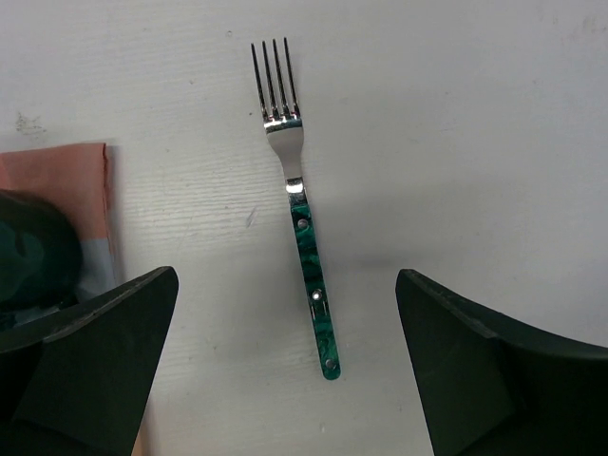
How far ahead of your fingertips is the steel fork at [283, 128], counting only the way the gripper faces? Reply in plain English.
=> In the pointing direction, the distance still to close between the jaws and the steel fork at [283, 128] is 12.1 cm.
